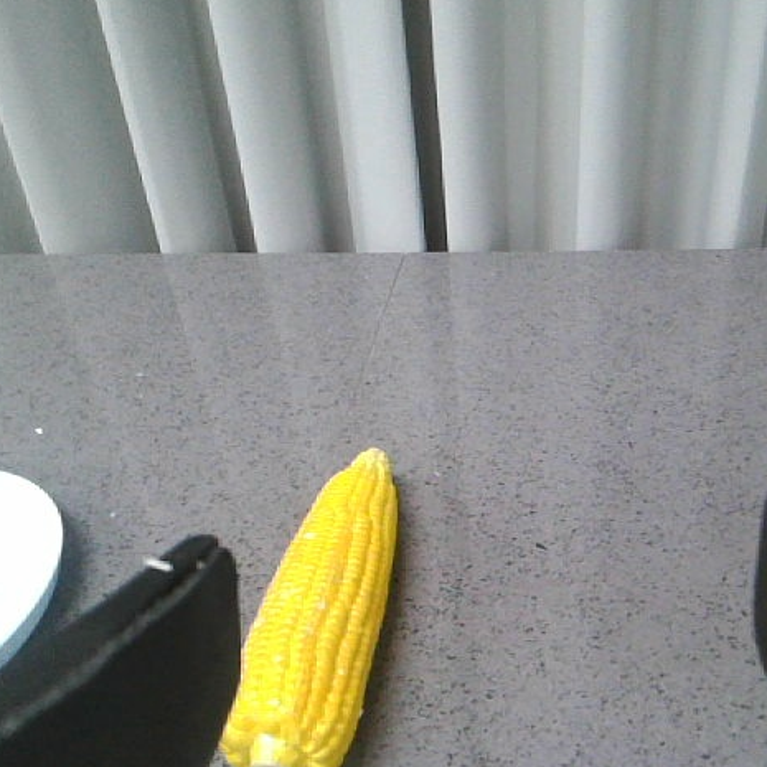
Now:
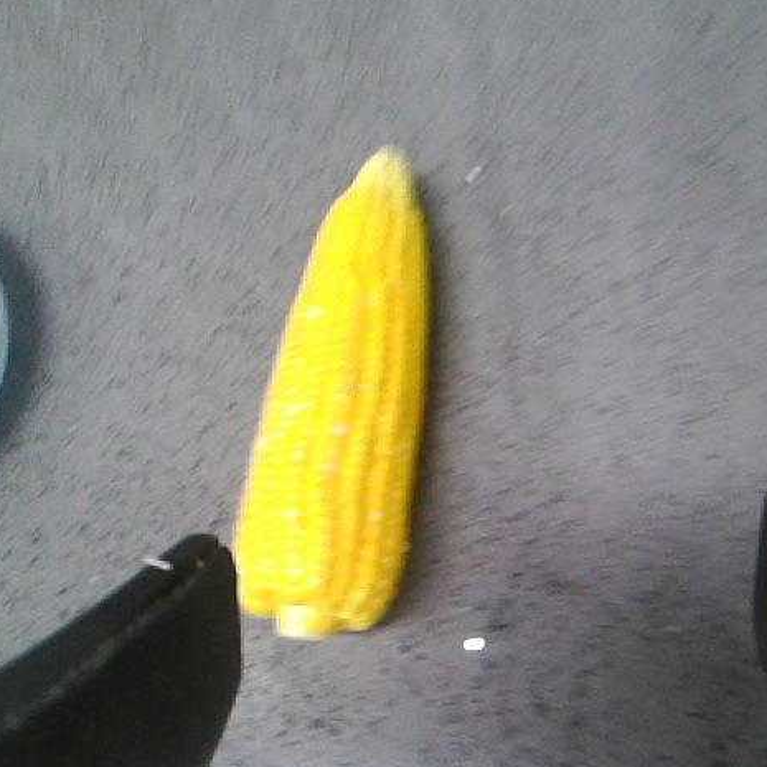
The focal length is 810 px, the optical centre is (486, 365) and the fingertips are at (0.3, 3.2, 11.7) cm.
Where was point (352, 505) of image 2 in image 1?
[324, 658]
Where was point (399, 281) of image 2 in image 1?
[377, 520]
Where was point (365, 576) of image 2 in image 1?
[328, 715]
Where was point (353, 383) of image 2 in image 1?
[335, 577]
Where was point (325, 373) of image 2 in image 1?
[315, 570]
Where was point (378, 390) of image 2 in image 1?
[353, 585]
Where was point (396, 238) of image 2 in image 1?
[377, 494]
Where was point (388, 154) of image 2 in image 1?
[376, 451]
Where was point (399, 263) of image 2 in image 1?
[378, 510]
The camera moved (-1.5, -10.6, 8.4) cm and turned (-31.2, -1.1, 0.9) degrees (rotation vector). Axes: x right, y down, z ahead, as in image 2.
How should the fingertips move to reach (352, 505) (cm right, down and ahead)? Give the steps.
Match in image 1: (324, 658)
Lens distortion: small
With the camera's turn undone = (324, 658) rotated by (31.2, 1.1, -0.9) degrees = (348, 205)
Shift in y = 205 − 505 = -300 px
Pixels from centre = 205 − 365 = -160 px
Depth = (focal length × move down − pixels from centre × move ahead) ÷ shift = (810 × (-10.6) − (-160) × 8.4) ÷ (-300) = (-8586 − (-1344)) ÷ (-300) = -7242 ÷ (-300) = 24.1 cm
Right of the camera = (x − centre x) × depth ÷ focal length = (352 − 486) × 24.1 ÷ 810 = -4.0 cm
Down from the camera = (y − centre y) × depth ÷ focal length = (505 − 365) × 24.1 ÷ 810 = 4.2 cm
Offset = (right, down, depth) − fingertips = (-4.0, 4.2, 24.1) − (0.3, 3.2, 11.7) = (-4.3, 1.0, 12.4) cm
Between the fingers? no
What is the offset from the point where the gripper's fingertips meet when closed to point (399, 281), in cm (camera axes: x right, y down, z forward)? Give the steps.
Match in image 1: (377, 520)
Lens distortion: small
With the camera's turn undone = (377, 520) rotated by (31.2, 1.1, -0.9) degrees = (387, 66)
Shift in y = 66 − 281 = -215 px
Pixels from centre = 66 − 365 = -299 px
Depth = (focal length × move down − pixels from centre × move ahead) ÷ shift = (810 × (-10.6) − (-299) × 8.4) ÷ (-215) = (-8586 − (-2511.6)) ÷ (-215) = -6074.4 ÷ (-215) = 28.3 cm
Right of the camera = (x − centre x) × depth ÷ focal length = (399 − 486) × 28.3 ÷ 810 = -3.0 cm
Down from the camera = (y − centre y) × depth ÷ focal length = (281 − 365) × 28.3 ÷ 810 = -2.9 cm
Offset = (right, down, depth) − fingertips = (-3.0, -2.9, 28.3) − (0.3, 3.2, 11.7) = (-3.3, -6.1, 16.6) cm
Between the fingers? no
